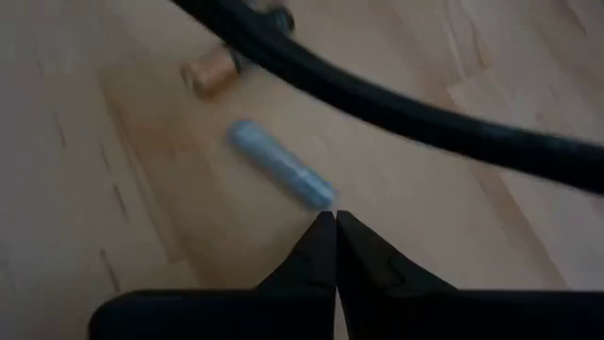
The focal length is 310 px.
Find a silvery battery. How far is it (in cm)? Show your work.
Position in the image: (278, 175)
Opposite edges: (232, 124), (331, 203)
Size in pixels = sqrt((331 - 232)**2 + (203 - 124)**2) = 127 px
Actual size ~ 4.7 cm
Distance from the camera = focal length * actual size / size in pixels = 310 * 4.7 / 127 = 11.5 cm
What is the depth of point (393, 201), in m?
0.125
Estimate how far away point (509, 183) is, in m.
0.146
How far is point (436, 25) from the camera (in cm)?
15.9
